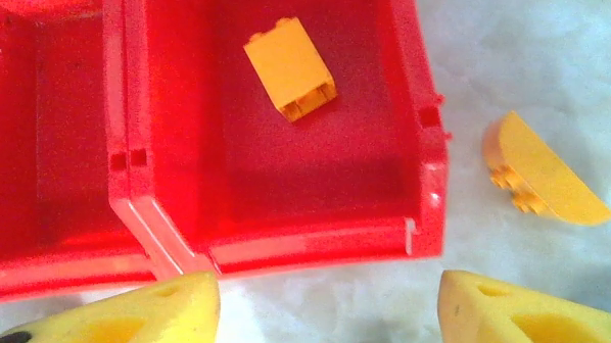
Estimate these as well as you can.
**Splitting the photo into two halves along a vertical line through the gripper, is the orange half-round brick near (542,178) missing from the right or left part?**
left

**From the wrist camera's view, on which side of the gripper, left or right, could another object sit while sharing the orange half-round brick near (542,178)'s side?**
right

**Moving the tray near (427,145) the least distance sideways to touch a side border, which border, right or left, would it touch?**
right

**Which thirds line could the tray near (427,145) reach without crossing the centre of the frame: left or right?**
right

